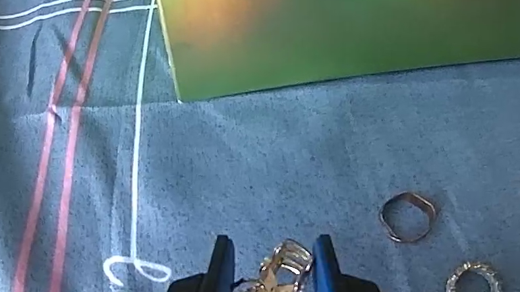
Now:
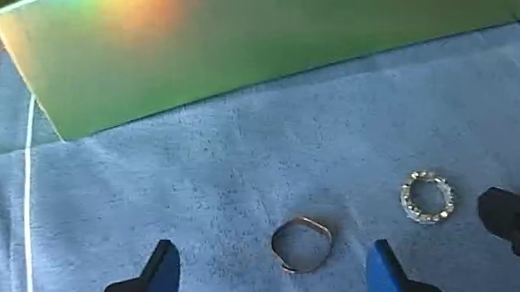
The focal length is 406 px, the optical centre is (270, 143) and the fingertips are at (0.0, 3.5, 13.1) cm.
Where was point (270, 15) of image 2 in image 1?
[373, 16]
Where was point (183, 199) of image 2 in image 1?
[301, 166]
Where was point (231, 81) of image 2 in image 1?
[341, 69]
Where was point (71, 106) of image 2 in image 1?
[200, 67]
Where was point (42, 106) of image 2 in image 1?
[169, 63]
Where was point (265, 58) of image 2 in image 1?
[370, 54]
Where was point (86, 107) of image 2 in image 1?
[210, 70]
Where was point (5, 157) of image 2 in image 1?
[113, 110]
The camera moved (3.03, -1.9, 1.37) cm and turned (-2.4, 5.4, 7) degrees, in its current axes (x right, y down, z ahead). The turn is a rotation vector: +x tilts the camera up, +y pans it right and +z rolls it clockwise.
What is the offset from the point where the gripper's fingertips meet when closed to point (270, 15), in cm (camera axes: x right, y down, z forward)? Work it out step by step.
In image 1: (373, 16)
Lens distortion: too large to triangulate
Depth by eye: about 14.9 cm
Right of the camera: about 0.0 cm
Down from the camera: about -4.9 cm
From the fingertips = (right, down, depth) - fingertips = (0.0, -4.9, 14.9) - (0.0, 3.5, 13.1) = (0.0, -8.4, 1.8) cm
Between the fingers? no
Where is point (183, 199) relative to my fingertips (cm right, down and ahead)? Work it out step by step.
In image 1: (301, 166)
Lens distortion: small
Without the rotation = (301, 166) rotated by (2.4, -5.4, -7) degrees = (264, 147)
Parallax in x = 264 - 183 = 81 px
Pixels from centre = 264 - 270 = -6 px
Depth = (focal length * move right - pixels from centre * move ahead) / parallax = (406 * 3.03 - (-6) * 1.37) / 81 = (1230.18 - (-8.22)) / 81 = 1238.4 / 81 = 15.3 cm
Right of the camera = (x - centre x) * depth / focal length = (183 - 270) * 15.3 / 406 = -3.3 cm
Down from the camera = (y - centre y) * depth / focal length = (199 - 143) * 15.3 / 406 = 2.1 cm
From the fingertips = (right, down, depth) - fingertips = (-3.3, 2.1, 15.3) - (0.0, 3.5, 13.1) = (-3.3, -1.4, 2.2) cm
Between the fingers? no
